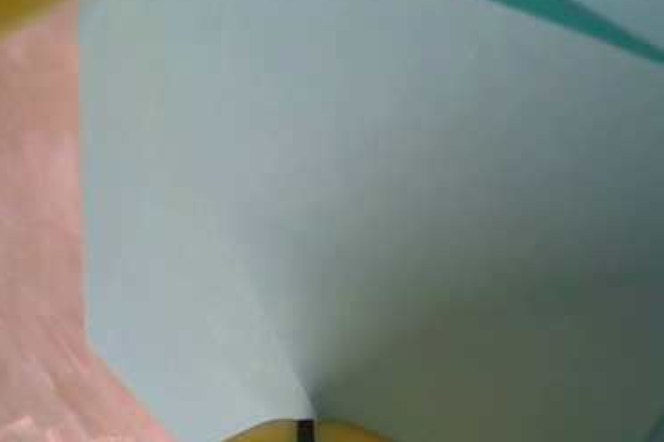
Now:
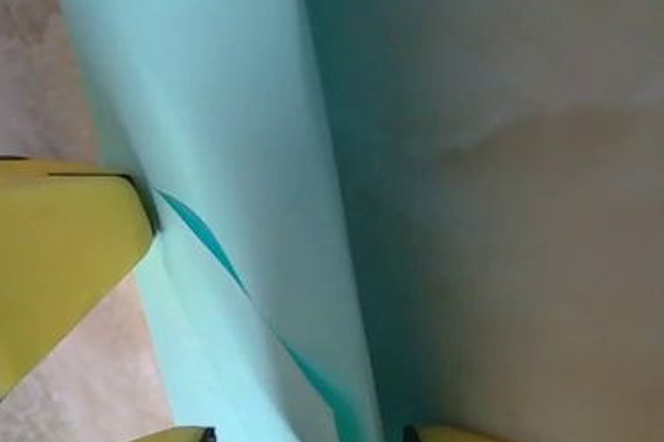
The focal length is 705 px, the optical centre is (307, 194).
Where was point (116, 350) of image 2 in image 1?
[19, 133]
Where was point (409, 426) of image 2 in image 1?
on the gripper
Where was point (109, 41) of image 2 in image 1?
out of view
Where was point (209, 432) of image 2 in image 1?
on the gripper
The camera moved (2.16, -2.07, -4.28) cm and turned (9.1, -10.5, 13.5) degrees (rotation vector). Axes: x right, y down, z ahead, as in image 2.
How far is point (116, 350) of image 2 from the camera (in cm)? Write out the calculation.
Match in image 1: (19, 133)
Lens distortion: small
Corrected for the turn = (19, 133) rotated by (-9.1, 10.5, -13.5) degrees = (166, 296)
Parallax in y = 296 - 350 = -54 px
Pixels from centre = 296 - 194 = 102 px
Depth = (focal length * move down - pixels from centre * move ahead) / parallax = (705 * (-2.07) - 102 * (-4.28)) / (-54) = (-1459.35 - (-436.56)) / (-54) = -1022.79 / (-54) = 18.9 cm
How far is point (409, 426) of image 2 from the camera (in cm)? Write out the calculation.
Match in image 1: it moves with the camera, so can't triangulate
Depth ≈ 9.3 cm
